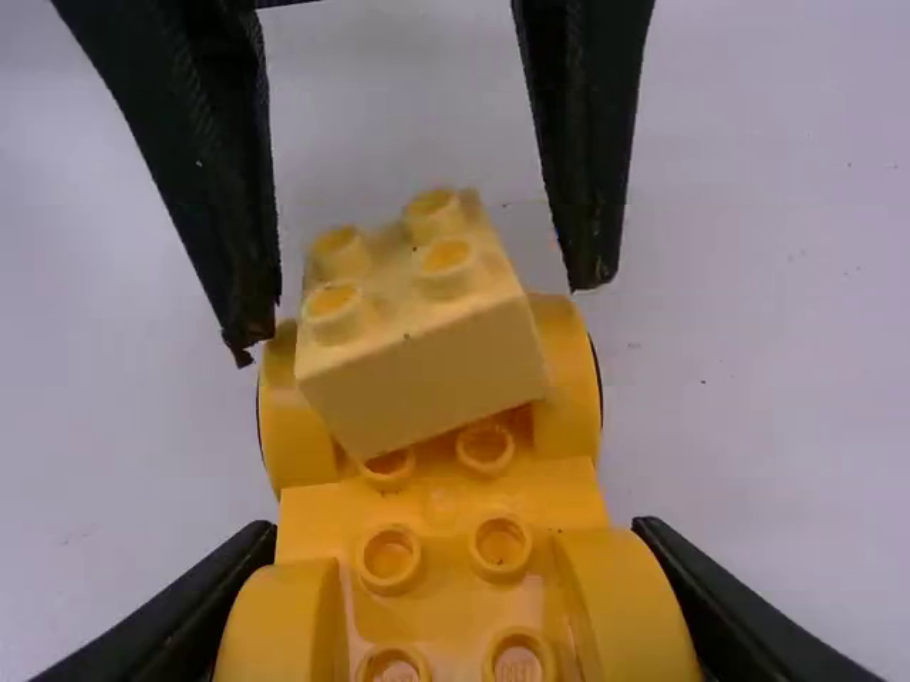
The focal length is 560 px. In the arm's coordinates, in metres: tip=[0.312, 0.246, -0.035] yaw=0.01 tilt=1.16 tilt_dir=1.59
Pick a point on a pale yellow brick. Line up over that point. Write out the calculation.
Pale yellow brick: at (427, 371)
Going straight down, the gripper lands at: (460, 551)
Error right in the image ≈ -0.004 m
Error up in the image ≈ 0.013 m
Image right, in the arm's axes = (cos(yaw), sin(yaw)) = (cos(0.01), sin(0.01)) = (1.000, 0.010)
Image up, in the arm's axes = (-sin(yaw), cos(yaw)) = (-0.010, 1.000)
Move = error right * image right + error up * image up = -0.004 * (1.000, 0.010) + 0.013 * (-0.010, 1.000) = (-0.004, 0.013) m
Goal = tip + move = (0.312, 0.246) + (-0.004, 0.013) = (0.308, 0.259) m
Distance to move = sqrt((-0.004)^2 + 0.013^2) = 0.014 m
Lined up before moving (within 0.02 m)? 0.014 < 0.02, so yes
